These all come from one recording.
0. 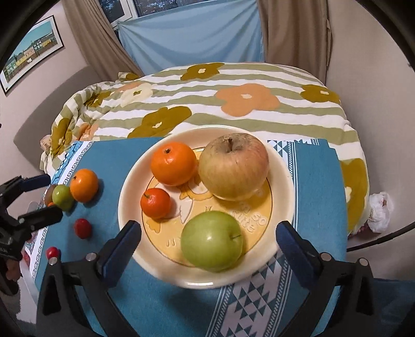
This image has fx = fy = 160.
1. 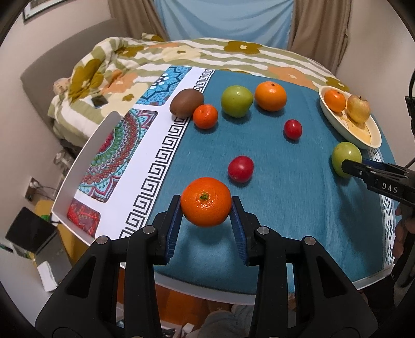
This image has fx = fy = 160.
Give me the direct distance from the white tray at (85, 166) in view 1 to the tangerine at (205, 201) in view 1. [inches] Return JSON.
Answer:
{"value_in": 8.1}
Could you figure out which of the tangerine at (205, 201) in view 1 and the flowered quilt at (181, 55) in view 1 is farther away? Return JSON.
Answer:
{"value": "flowered quilt"}
